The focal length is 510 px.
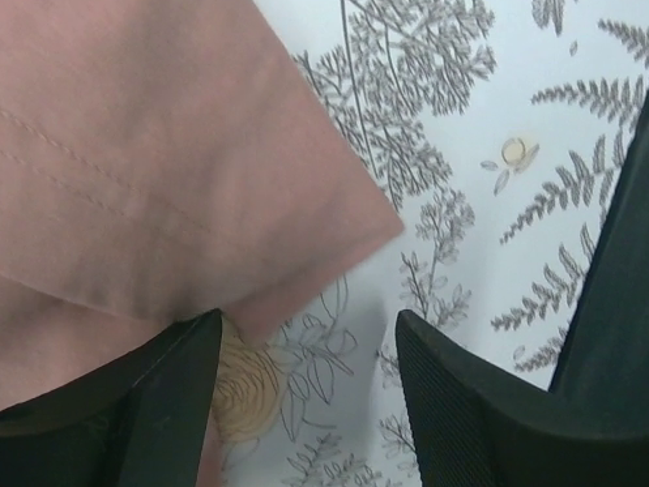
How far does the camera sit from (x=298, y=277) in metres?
0.15

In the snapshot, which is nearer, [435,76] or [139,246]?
[139,246]

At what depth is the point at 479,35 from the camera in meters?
0.15

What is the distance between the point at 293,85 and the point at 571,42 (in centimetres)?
8.9

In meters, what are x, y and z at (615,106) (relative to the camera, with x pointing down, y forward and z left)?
(-0.042, 0.159, -0.089)

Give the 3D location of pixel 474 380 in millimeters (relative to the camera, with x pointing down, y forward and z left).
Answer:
(24, 90, -26)

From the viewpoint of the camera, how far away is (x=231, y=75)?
0.10 meters

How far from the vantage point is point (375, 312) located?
0.16 m

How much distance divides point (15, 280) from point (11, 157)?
0.02m

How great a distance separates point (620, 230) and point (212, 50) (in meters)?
0.14

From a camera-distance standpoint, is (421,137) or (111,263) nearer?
(111,263)

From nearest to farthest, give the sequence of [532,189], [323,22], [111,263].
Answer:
[111,263] → [323,22] → [532,189]

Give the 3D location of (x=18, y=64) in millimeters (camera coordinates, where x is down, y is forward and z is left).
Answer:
(-29, 82, 50)

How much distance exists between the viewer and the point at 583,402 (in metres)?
0.18

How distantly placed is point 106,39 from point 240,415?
0.382 ft

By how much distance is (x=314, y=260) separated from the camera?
0.464ft

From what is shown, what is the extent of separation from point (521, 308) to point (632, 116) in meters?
0.07

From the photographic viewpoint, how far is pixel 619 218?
16.9 cm

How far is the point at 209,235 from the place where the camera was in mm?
114

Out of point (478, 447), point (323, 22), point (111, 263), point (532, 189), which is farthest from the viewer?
point (532, 189)

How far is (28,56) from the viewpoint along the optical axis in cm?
8.2
